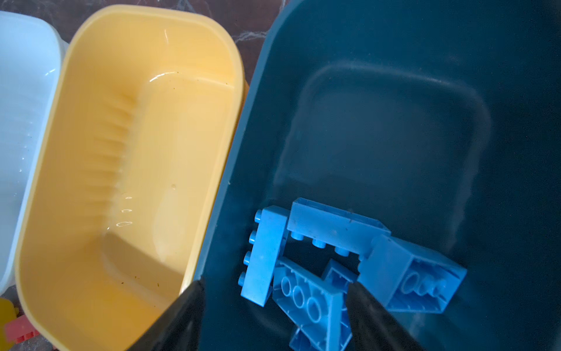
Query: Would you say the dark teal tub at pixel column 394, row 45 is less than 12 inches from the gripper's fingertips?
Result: yes
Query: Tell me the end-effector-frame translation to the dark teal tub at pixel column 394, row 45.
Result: right 3.3 inches, then up 4.0 inches, then forward 3.7 inches
